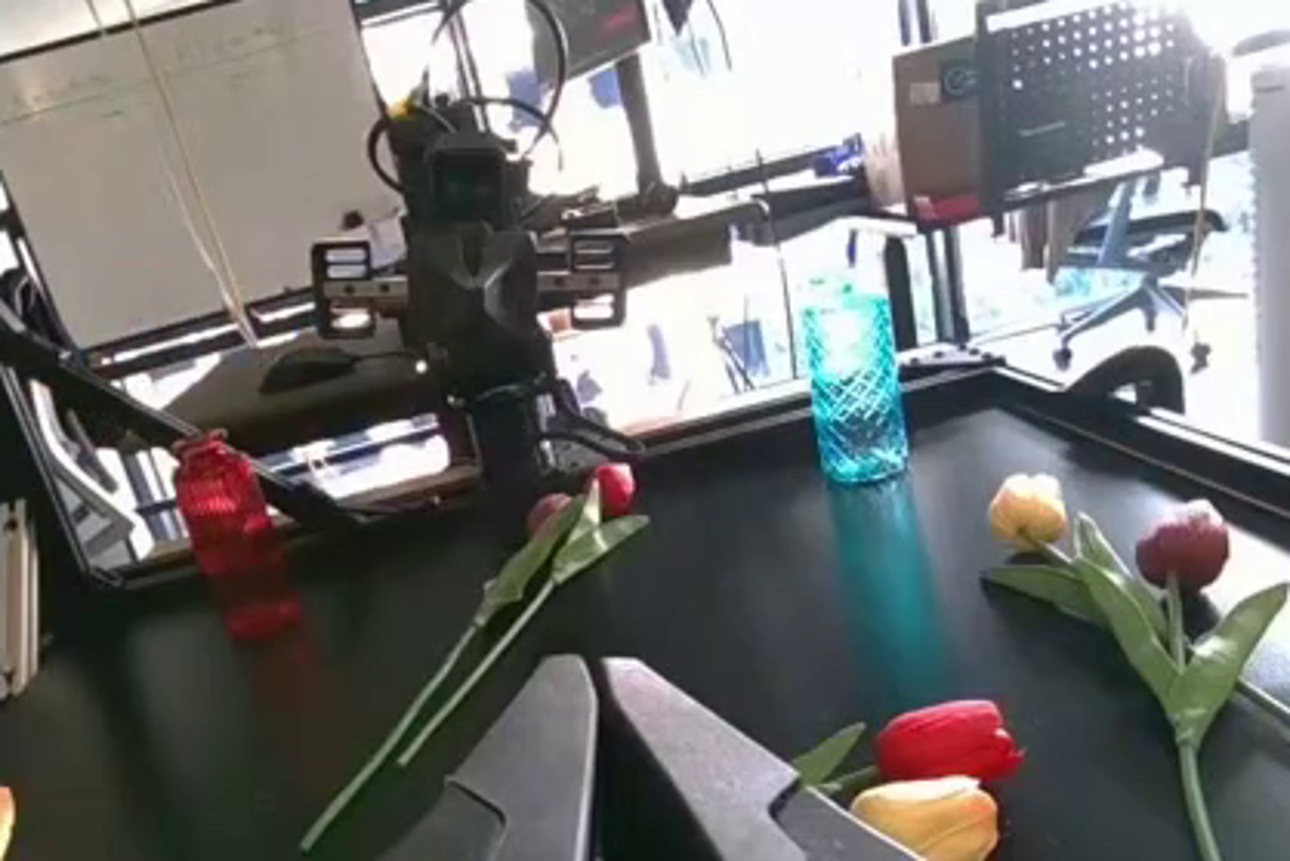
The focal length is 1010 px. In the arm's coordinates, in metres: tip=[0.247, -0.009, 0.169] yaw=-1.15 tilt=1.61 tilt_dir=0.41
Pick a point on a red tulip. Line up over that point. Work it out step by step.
Red tulip: at (939, 742)
Where the gripper would land: below the picture
Offset right in the picture ≈ 0.101 m
Offset up in the picture ≈ 0.204 m
Picture right, in the arm's axes = (cos(yaw), sin(yaw)) = (cos(-1.15), sin(-1.15)) = (0.408, -0.913)
Picture up, in the arm's axes = (-sin(yaw), cos(yaw)) = (0.913, 0.408)
Move = offset right × picture right + offset up × picture up = 0.101 × (0.408, -0.913) + 0.204 × (0.913, 0.408) = (0.227, -0.009) m
New position = tip + move = (0.247, -0.009) + (0.227, -0.009) = (0.474, -0.018) m
Distance to move = √(0.227² + (-0.009)²) = 0.227 m
Lined up before moving (within 0.02 m)? 0.227 ≥ 0.02, so no
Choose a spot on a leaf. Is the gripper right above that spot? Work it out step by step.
Leaf: at (1214, 671)
Where the gripper would land: below the picture
Offset right in the picture ≈ 0.207 m
Offset up in the picture ≈ 0.224 m
Picture right, in the arm's axes = (cos(yaw), sin(yaw)) = (cos(-1.15), sin(-1.15)) = (0.408, -0.913)
Picture up, in the arm's axes = (-sin(yaw), cos(yaw)) = (0.913, 0.408)
Move = offset right × picture right + offset up × picture up = 0.207 × (0.408, -0.913) + 0.224 × (0.913, 0.408) = (0.289, -0.098) m
New position = tip + move = (0.247, -0.009) + (0.289, -0.098) = (0.536, -0.107) m
Distance to move = √(0.289² + (-0.098)²) = 0.305 m
Lined up (within 0.02 m)? 0.305 ≥ 0.02, so no
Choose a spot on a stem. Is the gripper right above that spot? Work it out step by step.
Stem: at (1186, 748)
Where the gripper would land: below the picture
Offset right in the picture ≈ 0.181 m
Offset up in the picture ≈ 0.198 m
Picture right, in the arm's axes = (cos(yaw), sin(yaw)) = (cos(-1.15), sin(-1.15)) = (0.408, -0.913)
Picture up, in the arm's axes = (-sin(yaw), cos(yaw)) = (0.913, 0.408)
Move = offset right × picture right + offset up × picture up = 0.181 × (0.408, -0.913) + 0.198 × (0.913, 0.408) = (0.255, -0.084) m
New position = tip + move = (0.247, -0.009) + (0.255, -0.084) = (0.502, -0.093) m
Distance to move = √(0.255² + (-0.084)²) = 0.268 m
Lined up (within 0.02 m)? 0.268 ≥ 0.02, so no
